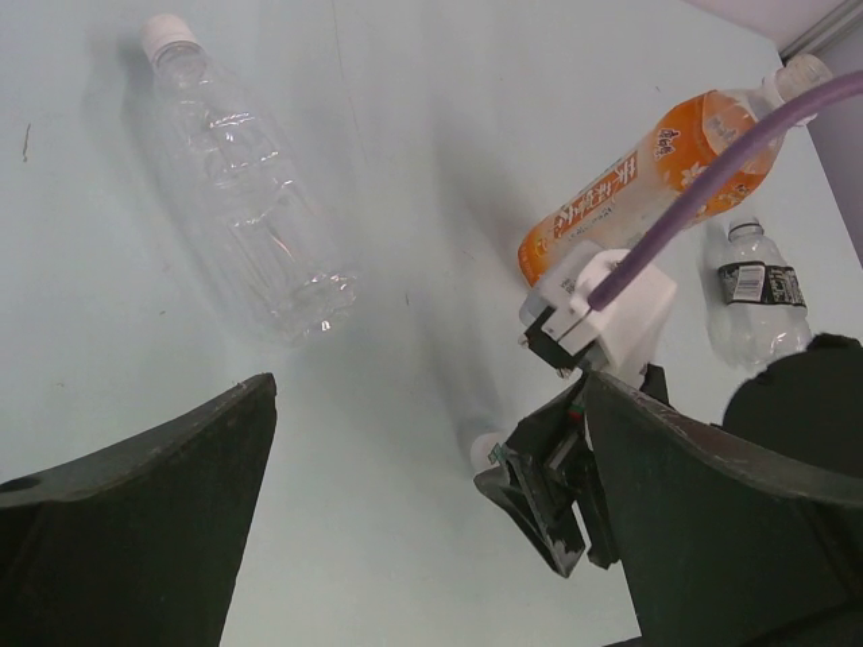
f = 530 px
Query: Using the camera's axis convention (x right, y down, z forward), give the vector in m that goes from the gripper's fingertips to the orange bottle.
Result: 0.117, -0.095, 0.166
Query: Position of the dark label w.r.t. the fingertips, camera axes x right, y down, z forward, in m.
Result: 0.290, -0.059, 0.325
